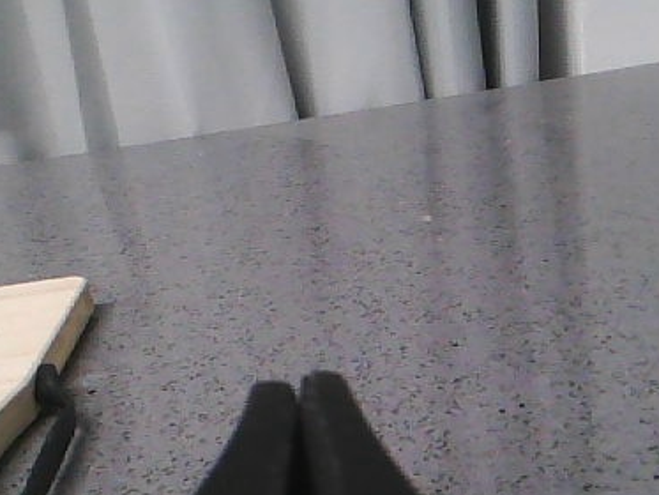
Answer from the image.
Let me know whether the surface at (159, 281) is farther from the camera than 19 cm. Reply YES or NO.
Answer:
YES
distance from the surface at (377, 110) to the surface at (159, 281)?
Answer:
33.3 cm
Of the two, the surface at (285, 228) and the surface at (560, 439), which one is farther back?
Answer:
The surface at (285, 228)
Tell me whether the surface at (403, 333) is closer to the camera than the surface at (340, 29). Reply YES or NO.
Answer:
YES
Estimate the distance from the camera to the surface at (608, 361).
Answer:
31.7 cm
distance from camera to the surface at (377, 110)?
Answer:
72.3 cm
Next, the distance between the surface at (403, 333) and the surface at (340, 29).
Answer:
42.0 cm
